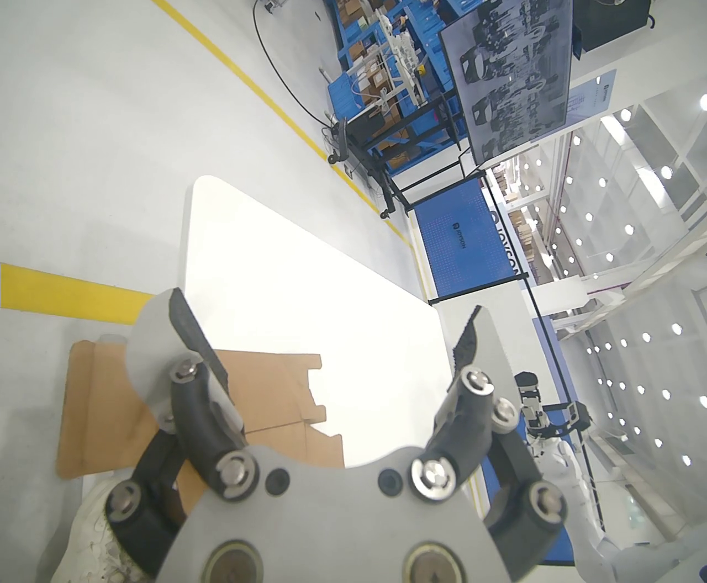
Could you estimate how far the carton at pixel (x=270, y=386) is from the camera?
I'd say 25.2 cm.
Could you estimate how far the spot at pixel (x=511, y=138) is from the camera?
I'd say 235.1 cm.
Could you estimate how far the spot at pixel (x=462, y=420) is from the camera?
I'd say 7.1 cm.
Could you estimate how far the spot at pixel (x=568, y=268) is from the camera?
I'd say 515.1 cm.
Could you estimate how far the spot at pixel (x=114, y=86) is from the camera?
I'd say 81.3 cm.
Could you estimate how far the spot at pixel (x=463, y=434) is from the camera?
I'd say 6.8 cm.
